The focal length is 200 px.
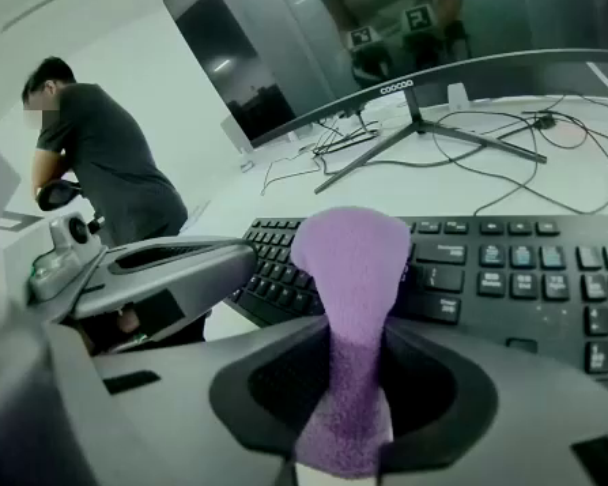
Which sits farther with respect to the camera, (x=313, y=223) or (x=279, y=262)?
(x=279, y=262)

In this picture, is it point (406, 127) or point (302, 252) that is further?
point (406, 127)

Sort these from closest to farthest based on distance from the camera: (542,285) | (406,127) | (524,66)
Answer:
(542,285)
(524,66)
(406,127)

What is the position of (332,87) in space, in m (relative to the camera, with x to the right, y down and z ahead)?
(0.030, -0.216, 0.239)

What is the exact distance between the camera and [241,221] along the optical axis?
0.45 metres

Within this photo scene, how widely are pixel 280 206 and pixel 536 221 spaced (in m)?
0.37

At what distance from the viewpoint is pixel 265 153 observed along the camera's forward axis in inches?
35.83

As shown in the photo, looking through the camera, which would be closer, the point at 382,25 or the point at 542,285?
the point at 542,285

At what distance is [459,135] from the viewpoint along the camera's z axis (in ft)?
0.68

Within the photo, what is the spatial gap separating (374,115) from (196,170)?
155.7 centimetres

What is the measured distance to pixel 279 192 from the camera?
1.461 ft

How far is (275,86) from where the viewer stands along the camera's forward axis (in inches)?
10.86

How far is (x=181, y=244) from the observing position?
0.477ft

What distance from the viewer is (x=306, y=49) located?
210 millimetres

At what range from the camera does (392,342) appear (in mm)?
82

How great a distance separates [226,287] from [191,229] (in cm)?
62.3

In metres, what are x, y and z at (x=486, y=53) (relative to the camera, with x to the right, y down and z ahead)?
(0.187, -0.207, 0.109)

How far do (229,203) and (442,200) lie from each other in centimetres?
57.2

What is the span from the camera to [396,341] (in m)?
0.08

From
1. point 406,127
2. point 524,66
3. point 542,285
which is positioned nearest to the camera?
point 542,285

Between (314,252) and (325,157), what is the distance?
1.314 feet

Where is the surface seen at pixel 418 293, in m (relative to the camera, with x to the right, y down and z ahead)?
(0.068, 0.033, 0.113)

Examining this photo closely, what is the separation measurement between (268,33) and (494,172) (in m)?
0.35
